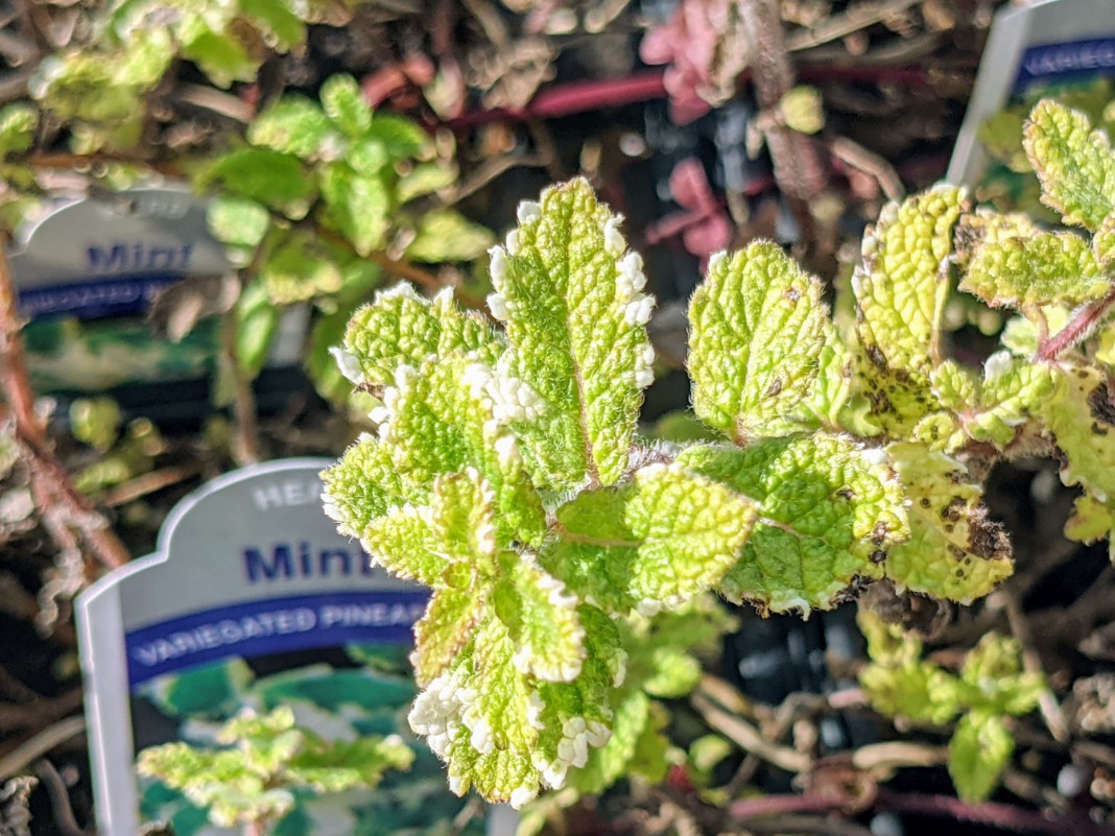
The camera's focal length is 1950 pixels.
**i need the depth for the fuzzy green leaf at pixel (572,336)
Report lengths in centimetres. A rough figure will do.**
20 centimetres

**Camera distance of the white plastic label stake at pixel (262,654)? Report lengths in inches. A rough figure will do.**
11 inches

